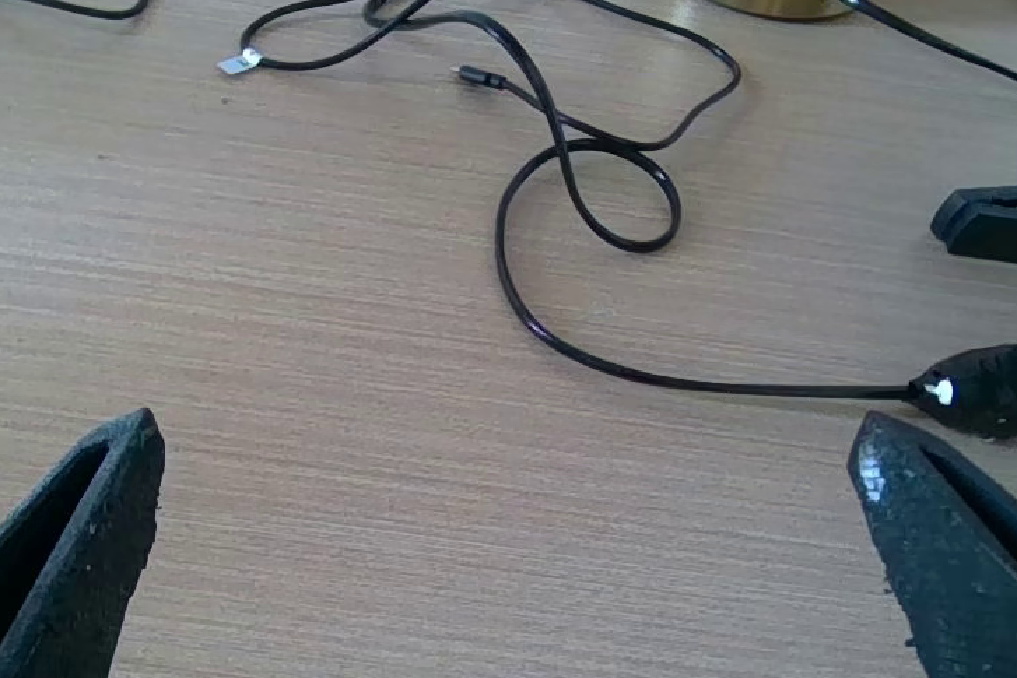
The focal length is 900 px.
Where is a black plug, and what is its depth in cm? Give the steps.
Pixel: (984, 392)
Edges: (980, 349), (991, 438)
Span in the image = sqrt((991 - 980)^2 + (438 - 349)^2) = 90 px
Actual span ≈ 3.0 cm
Depth = focal length * actual span / span in the image = 900 * 3.0 / 90 = 30.0 cm
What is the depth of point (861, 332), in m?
0.329
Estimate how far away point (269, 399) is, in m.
0.292
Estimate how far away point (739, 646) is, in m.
0.256
